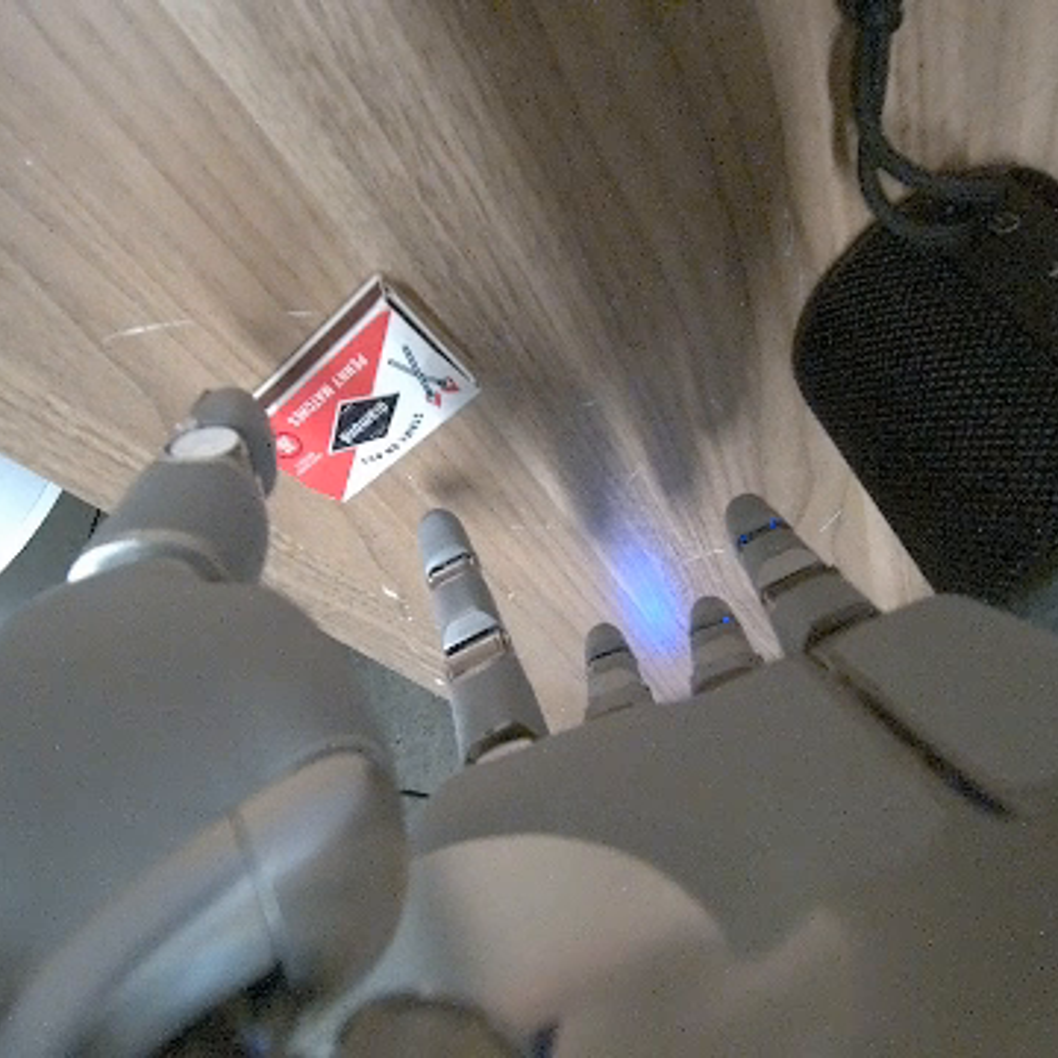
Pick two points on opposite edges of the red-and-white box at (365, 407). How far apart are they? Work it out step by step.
Real size: about 3.5 cm
Endpoints: (308, 341), (404, 452)
Size in the image = sqrt((404 - 308)^2 + (452 - 341)^2) = 147 px
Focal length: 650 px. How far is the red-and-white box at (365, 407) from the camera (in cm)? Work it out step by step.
Distance = focal length * real size / size in the image = 650 * 3.5 / 147 = 15.5 cm
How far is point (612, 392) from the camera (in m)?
0.199
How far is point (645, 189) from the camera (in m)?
0.154
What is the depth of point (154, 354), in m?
0.157
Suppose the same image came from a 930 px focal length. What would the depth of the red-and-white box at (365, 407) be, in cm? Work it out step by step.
Distance = focal length * real size / size in the image = 930 * 3.5 / 147 = 22.1 cm
